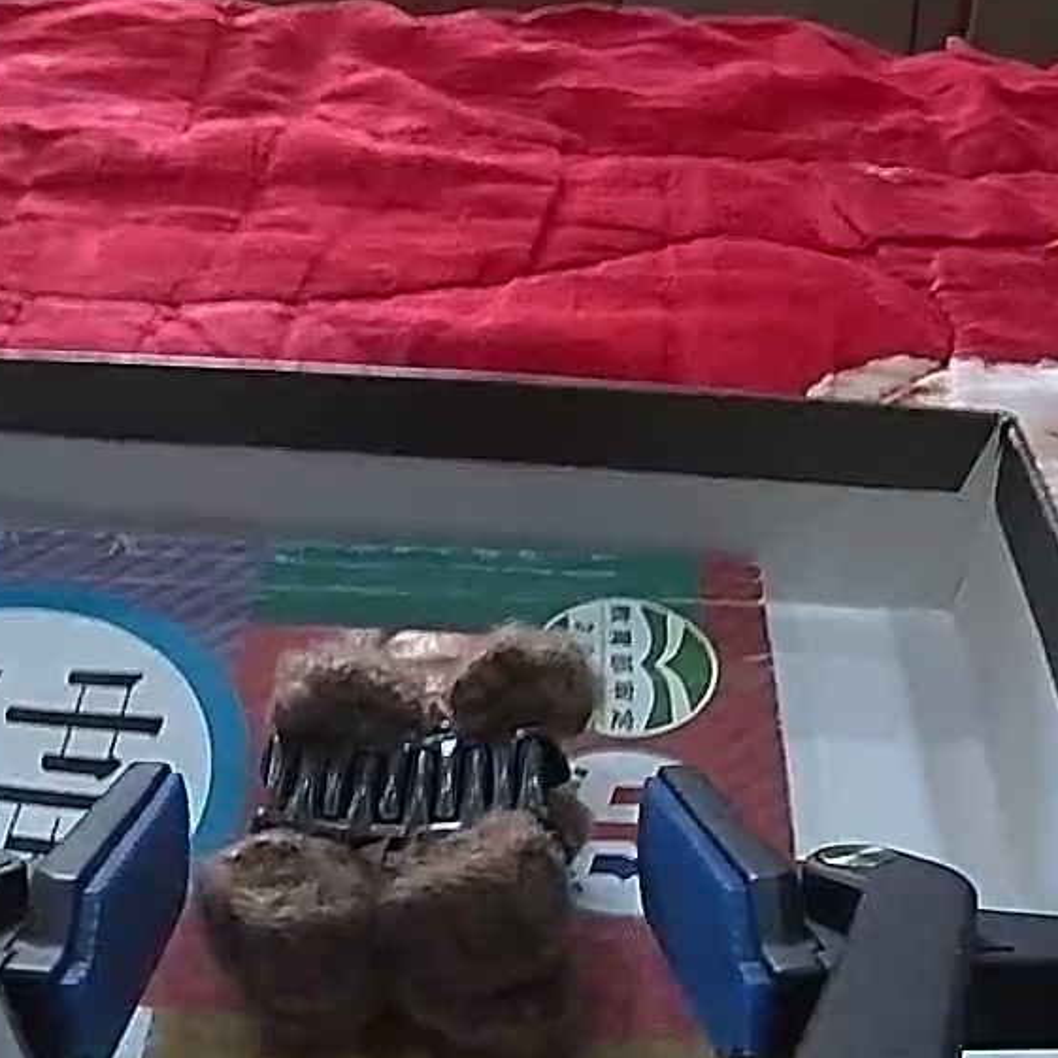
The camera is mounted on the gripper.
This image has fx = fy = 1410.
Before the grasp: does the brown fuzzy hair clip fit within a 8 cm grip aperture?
Yes.
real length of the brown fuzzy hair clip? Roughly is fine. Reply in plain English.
In real life, the brown fuzzy hair clip is about 5 cm long.
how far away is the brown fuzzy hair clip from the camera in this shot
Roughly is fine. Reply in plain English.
Along the camera's viewing axis, the brown fuzzy hair clip is 15 cm out.
